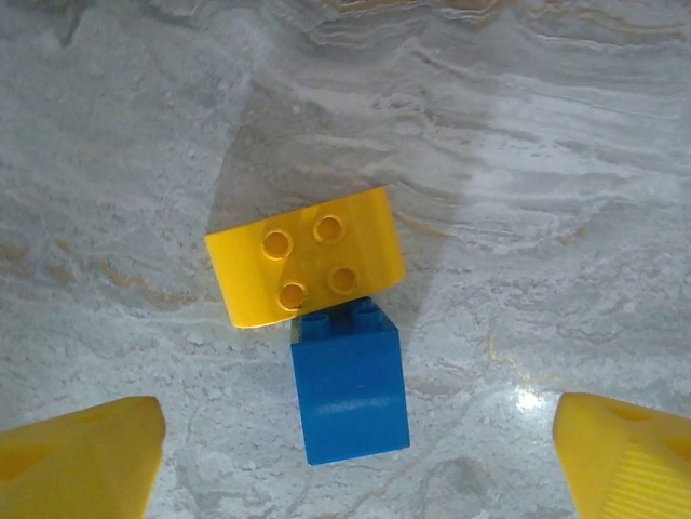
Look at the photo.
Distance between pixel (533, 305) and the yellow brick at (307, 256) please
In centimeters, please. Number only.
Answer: 9.3
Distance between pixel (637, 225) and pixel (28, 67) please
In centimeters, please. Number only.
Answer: 22.0
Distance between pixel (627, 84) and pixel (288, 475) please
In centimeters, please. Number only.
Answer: 19.4
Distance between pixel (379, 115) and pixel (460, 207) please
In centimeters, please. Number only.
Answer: 4.4
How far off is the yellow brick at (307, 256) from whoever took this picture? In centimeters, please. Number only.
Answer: 12.7
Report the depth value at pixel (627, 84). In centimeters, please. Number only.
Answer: 15.7
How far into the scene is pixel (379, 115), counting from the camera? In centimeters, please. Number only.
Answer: 14.6
